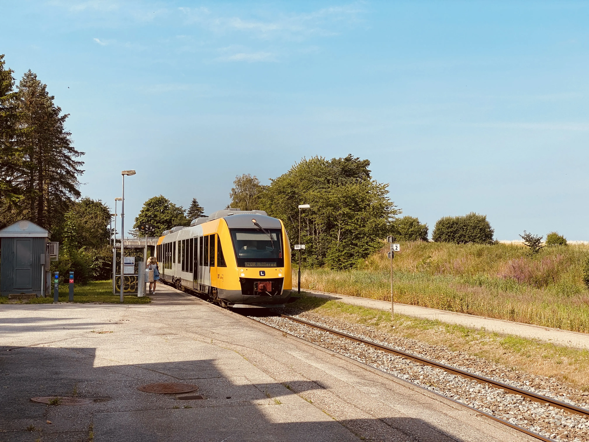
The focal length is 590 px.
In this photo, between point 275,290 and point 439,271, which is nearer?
point 275,290

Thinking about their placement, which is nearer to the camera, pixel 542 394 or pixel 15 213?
pixel 542 394

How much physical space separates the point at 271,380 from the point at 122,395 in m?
2.26

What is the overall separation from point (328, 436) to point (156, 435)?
72.1 inches

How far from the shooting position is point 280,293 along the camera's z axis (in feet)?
65.4

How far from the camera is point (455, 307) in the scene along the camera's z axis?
19984 millimetres

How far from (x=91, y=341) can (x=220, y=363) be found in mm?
3691

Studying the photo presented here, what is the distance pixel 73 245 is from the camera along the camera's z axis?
4559cm

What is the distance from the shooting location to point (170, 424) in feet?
22.0

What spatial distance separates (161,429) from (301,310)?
16393 millimetres

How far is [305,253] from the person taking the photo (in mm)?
56156

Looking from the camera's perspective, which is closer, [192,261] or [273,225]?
[273,225]

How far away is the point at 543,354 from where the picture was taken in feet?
38.4

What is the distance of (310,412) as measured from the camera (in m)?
7.33

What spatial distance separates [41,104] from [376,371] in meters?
43.4

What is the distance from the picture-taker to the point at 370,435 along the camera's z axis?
6.50m

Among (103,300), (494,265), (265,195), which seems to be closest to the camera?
(103,300)

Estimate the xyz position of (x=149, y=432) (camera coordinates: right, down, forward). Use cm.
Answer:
(-156, 227, 638)

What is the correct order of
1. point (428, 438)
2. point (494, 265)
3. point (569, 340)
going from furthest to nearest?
point (494, 265) → point (569, 340) → point (428, 438)

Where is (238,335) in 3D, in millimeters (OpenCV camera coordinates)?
(-1346, 2735, 14203)

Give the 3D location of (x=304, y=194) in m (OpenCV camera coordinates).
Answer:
(0.97, -2.44, 55.03)

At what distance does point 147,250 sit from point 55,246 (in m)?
37.6

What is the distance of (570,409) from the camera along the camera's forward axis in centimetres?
833
